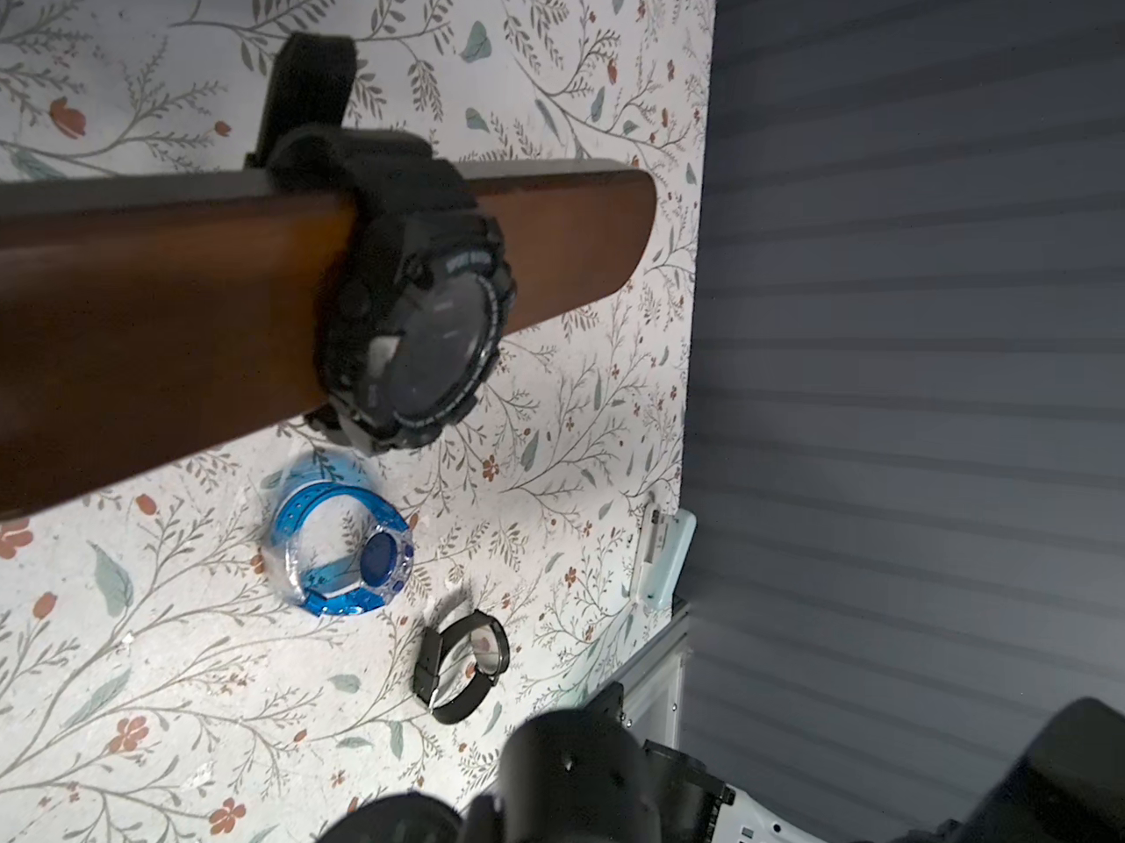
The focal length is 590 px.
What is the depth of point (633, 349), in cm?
57.6
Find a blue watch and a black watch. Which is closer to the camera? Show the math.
Blue watch: pixel (385, 557), depth ≈ 32.3 cm
Black watch: pixel (415, 316), depth ≈ 12.1 cm
Compare the depths: 12.1 < 32.3
Closer to the camera: black watch
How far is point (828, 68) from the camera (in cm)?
62.1
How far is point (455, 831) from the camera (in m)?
0.098
